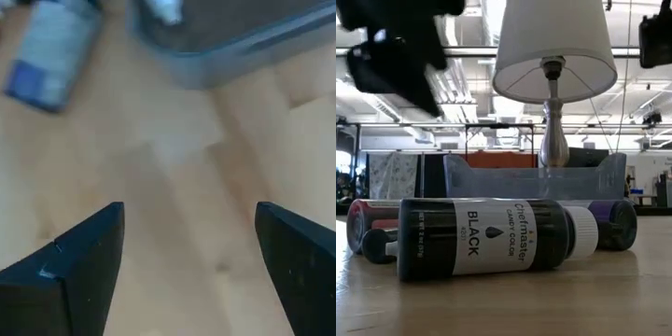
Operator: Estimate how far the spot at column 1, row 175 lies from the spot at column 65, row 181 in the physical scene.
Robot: ~0.047 m
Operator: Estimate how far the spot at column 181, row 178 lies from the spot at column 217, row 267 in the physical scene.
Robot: ~0.061 m
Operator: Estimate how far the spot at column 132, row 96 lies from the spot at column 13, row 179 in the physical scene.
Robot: ~0.100 m
